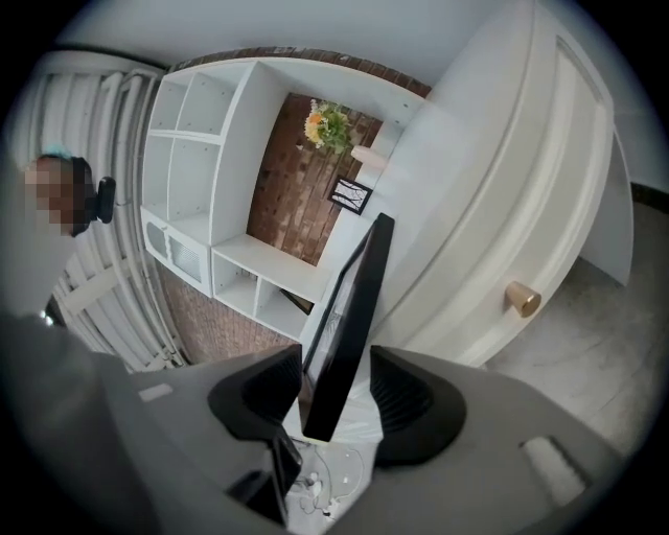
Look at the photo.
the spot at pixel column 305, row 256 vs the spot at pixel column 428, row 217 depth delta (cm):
74.8
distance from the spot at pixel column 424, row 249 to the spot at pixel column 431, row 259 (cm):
0.7
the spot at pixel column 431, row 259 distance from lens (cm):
8.1
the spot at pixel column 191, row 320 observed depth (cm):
140.6
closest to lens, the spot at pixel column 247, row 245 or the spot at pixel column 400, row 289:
spot at pixel column 400, row 289
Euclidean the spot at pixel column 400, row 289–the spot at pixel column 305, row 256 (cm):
77.0
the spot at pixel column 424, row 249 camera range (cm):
8.2
